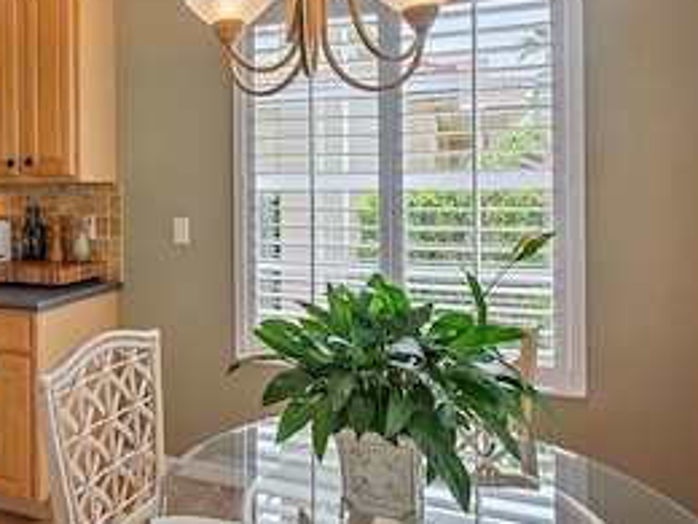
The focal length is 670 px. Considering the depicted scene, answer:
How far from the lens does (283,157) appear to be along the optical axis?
2.72 meters

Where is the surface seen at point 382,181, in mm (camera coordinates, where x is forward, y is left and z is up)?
(2635, -97, 322)

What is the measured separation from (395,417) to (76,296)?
196cm

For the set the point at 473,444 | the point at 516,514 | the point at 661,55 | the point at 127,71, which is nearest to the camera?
the point at 516,514

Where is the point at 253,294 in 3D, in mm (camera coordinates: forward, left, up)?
(2792, 429, -128)

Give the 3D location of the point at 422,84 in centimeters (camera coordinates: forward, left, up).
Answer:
(255, -24, 67)

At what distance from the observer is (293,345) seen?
1226 millimetres

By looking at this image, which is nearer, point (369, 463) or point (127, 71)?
point (369, 463)

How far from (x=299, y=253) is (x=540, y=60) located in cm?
113

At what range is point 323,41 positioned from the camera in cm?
160

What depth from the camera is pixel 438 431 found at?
1148 millimetres

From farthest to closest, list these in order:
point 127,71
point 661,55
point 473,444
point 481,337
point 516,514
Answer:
point 127,71
point 661,55
point 473,444
point 516,514
point 481,337

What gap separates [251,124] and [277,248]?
1.73 feet

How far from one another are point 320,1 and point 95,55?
153cm

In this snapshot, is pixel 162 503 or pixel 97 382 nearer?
pixel 162 503

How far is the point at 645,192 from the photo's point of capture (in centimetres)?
245

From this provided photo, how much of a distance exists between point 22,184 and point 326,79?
1.60 m

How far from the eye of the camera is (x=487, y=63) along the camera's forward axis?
2.47 meters

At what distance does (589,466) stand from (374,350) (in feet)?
2.71

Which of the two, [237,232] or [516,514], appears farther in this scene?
[237,232]

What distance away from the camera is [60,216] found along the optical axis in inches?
119

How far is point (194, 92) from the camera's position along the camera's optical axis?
9.13 ft

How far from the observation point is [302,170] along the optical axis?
2.70 metres
